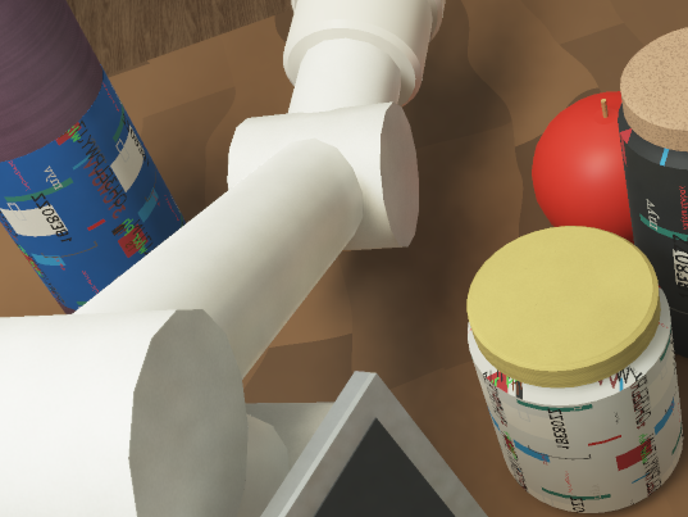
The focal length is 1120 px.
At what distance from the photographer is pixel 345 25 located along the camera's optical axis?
0.560 meters

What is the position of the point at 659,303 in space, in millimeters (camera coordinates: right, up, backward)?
(122, -17, -440)

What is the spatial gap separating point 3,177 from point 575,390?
0.293m

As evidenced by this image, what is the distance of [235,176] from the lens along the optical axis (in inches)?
20.87

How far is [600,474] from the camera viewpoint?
47.2 cm

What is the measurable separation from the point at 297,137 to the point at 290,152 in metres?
0.027

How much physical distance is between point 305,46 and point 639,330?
24.0 cm

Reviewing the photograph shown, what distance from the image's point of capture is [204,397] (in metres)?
0.295

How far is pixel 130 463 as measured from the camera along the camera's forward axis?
255 mm

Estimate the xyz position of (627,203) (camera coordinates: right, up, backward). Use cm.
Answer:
(13.6, 2.6, -54.8)

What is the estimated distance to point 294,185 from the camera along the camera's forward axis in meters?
0.454

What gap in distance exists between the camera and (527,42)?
0.734 m

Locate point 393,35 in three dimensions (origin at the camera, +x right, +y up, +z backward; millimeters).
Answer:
(25, 111, -563)

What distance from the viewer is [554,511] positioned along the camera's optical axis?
19.96 inches

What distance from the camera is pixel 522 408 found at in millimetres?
450
